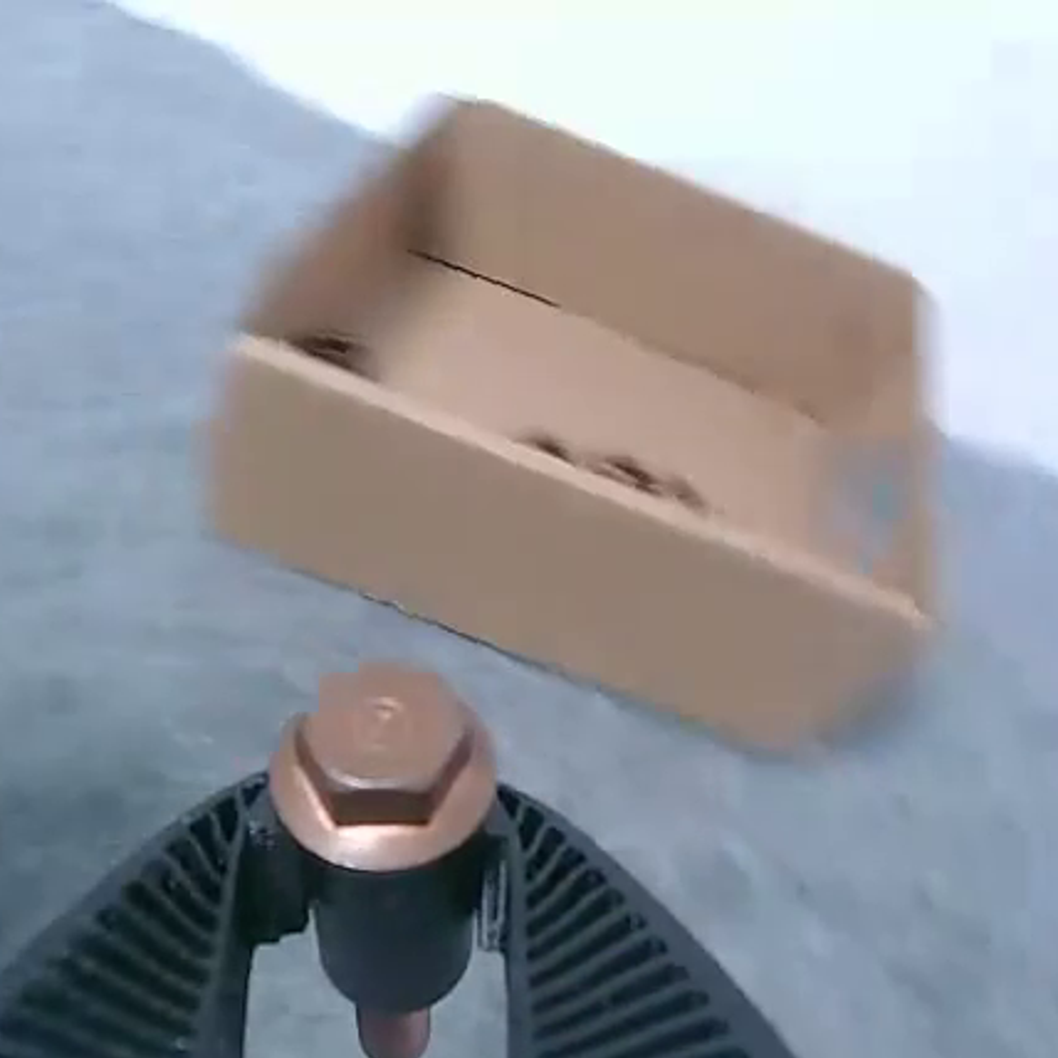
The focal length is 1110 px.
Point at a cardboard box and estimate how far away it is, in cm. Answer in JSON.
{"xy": [522, 302], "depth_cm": 44.1}
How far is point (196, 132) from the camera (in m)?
0.456
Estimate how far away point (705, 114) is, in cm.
45.7
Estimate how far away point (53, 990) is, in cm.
8.8
